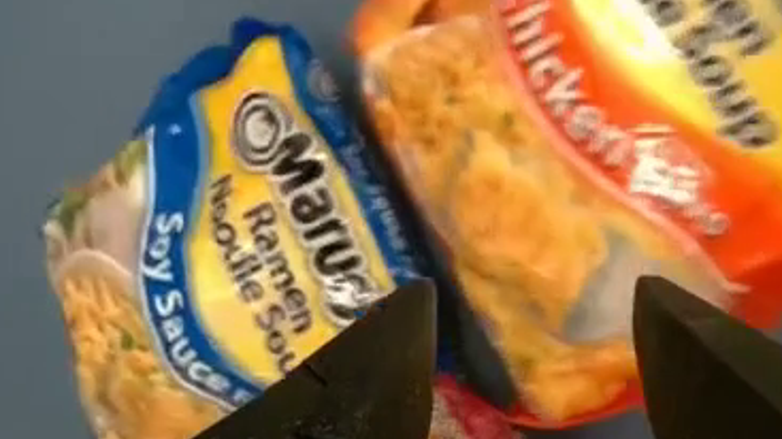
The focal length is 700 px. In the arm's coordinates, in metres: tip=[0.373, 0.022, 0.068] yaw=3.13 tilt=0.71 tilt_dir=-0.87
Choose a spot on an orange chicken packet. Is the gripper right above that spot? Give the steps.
Orange chicken packet: at (704, 116)
Spot straight below the gripper: (622, 311)
Error right in the picture ≈ 0.018 m
Error up in the picture ≈ 0.037 m
Picture right, in the arm's axes = (cos(yaw), sin(yaw)) = (cos(3.13), sin(3.13)) = (-1.000, 0.012)
Picture up, in the arm's axes = (-sin(yaw), cos(yaw)) = (-0.012, -1.000)
Move = error right × picture right + error up × picture up = 0.018 × (-1.000, 0.012) + 0.037 × (-0.012, -1.000) = (-0.018, -0.037) m
Target = tip + move = (0.373, 0.022) + (-0.018, -0.037) = (0.355, -0.015) m
Distance to move = √((-0.018)² + (-0.037)²) = 0.041 m
Lined up (within 0.02 m)? 0.041 ≥ 0.02, so no
